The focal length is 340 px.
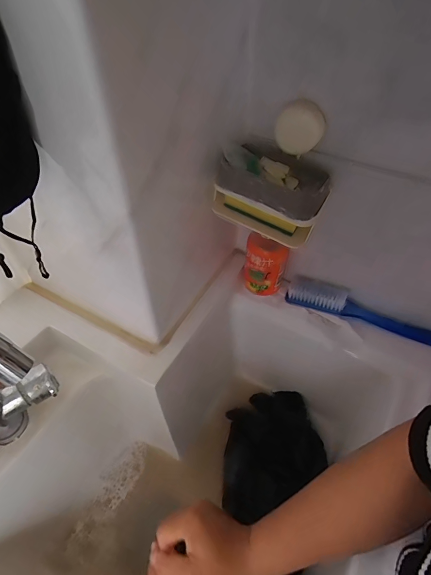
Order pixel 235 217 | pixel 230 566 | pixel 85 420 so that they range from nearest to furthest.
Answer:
pixel 230 566 → pixel 235 217 → pixel 85 420

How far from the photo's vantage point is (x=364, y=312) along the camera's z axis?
20.27 inches

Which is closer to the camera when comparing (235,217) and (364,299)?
(235,217)

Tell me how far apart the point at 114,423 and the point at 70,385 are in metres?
0.096

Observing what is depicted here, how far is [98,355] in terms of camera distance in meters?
0.465

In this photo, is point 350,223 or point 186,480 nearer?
point 350,223

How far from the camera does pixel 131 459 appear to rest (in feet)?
1.817

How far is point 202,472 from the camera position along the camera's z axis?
0.550m

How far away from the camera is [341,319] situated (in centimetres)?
51.0

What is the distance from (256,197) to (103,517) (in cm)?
50.6

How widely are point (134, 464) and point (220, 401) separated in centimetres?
17.7

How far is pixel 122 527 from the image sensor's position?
1.625 ft

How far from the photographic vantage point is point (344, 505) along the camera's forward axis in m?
0.327

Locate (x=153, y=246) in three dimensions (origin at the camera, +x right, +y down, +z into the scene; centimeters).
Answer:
(-11.4, -7.5, 61.5)

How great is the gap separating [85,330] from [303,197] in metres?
0.349

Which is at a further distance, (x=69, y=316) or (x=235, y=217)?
(x=69, y=316)

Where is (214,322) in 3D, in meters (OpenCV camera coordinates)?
(-0.001, 0.060, 0.584)

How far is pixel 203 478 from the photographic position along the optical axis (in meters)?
0.544

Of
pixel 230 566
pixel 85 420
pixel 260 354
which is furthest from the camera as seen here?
pixel 260 354

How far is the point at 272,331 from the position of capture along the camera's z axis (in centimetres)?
55.7

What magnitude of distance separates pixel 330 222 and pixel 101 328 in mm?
358

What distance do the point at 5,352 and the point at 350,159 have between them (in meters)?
0.393

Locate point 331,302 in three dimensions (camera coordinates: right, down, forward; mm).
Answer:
(176, 23, 511)
